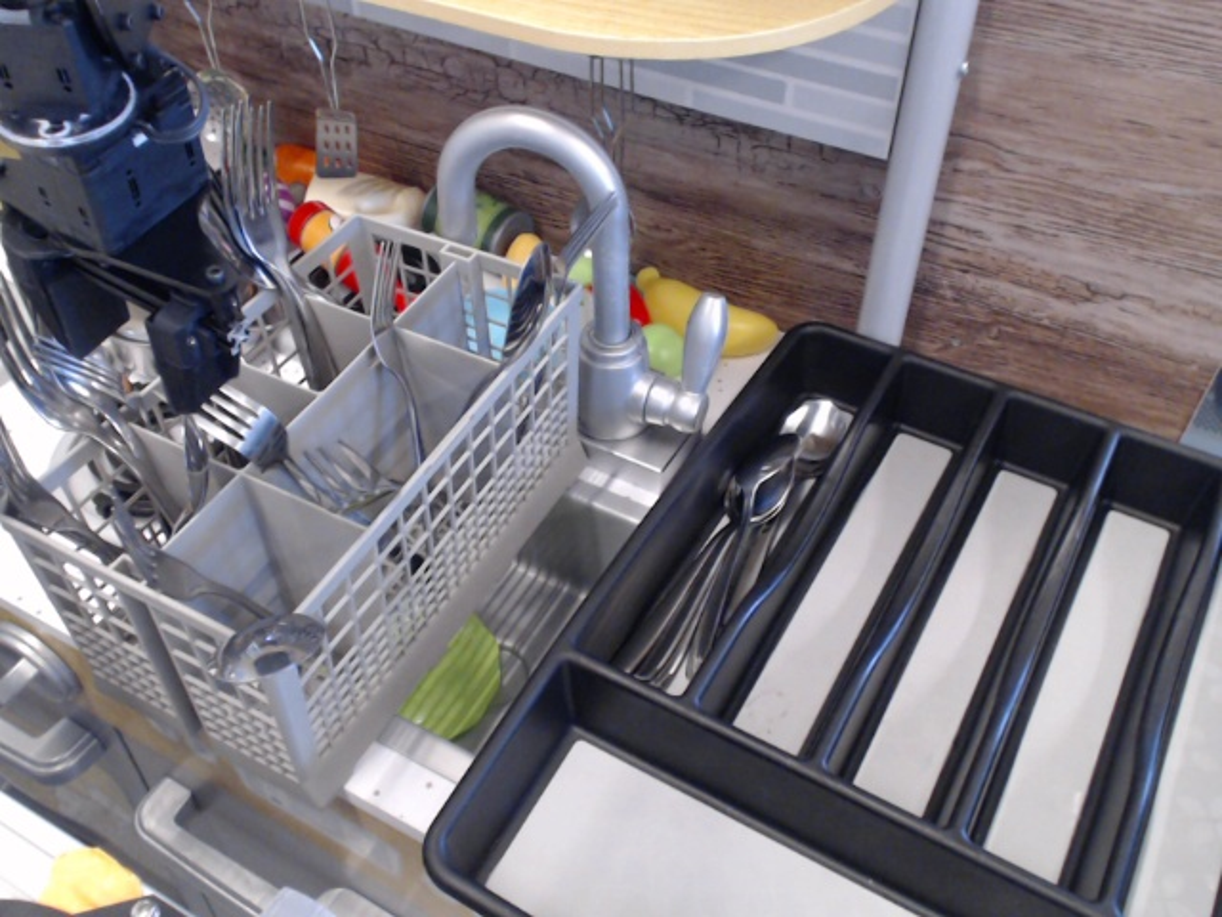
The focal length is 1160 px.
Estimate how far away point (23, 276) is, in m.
0.385
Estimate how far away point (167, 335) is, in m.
0.360
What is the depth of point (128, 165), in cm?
34.3
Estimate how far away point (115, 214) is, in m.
0.348
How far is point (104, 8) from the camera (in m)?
0.302
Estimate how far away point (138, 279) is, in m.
0.372
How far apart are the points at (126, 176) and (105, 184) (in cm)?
0.8
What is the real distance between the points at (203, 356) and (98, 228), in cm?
5.0
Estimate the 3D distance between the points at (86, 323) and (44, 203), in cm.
7.0
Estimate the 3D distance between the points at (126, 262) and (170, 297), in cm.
1.6
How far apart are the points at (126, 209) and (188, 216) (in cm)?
2.0
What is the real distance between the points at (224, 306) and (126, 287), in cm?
4.1
